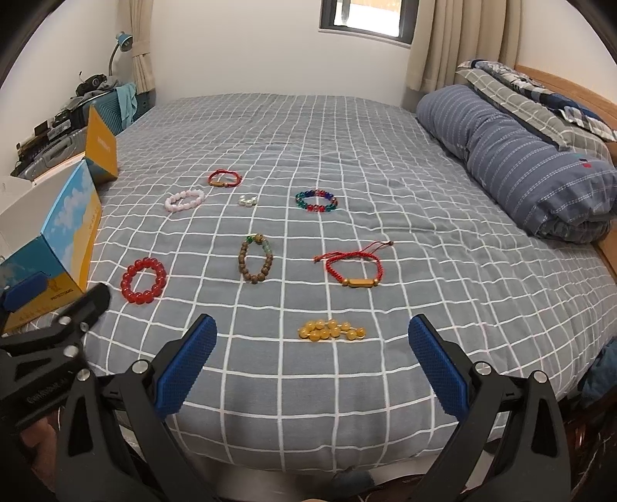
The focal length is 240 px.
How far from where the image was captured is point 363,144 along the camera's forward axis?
0.69 meters

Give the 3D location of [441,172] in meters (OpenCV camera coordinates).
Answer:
(0.375, -0.236, 0.606)

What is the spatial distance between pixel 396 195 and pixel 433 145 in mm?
593

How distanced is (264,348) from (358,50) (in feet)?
4.37

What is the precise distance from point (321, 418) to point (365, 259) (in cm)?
20.2

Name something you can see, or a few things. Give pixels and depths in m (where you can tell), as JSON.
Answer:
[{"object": "big red bead bracelet", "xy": [144, 281]}, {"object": "multicolour", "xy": [316, 201], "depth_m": 0.397}, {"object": "rolled striped duvet", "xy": [525, 170]}, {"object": "open blue-and-yellow cardboard box", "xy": [58, 239]}]

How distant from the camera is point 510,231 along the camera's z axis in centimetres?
37.7

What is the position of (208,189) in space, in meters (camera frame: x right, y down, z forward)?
(-0.202, -0.117, 0.406)

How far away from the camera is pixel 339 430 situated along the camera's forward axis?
0.522 feet

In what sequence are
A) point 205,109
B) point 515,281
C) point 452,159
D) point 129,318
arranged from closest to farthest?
point 129,318 → point 515,281 → point 452,159 → point 205,109

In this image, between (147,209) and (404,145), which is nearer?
(147,209)

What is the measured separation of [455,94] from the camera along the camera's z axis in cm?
65.5

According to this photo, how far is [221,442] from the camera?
0.455 ft

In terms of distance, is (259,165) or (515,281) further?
(259,165)

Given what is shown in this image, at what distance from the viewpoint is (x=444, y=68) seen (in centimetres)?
77.8

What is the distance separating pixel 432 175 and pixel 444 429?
0.60m

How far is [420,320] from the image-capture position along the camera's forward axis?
0.10m

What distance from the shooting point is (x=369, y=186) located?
45.6 centimetres
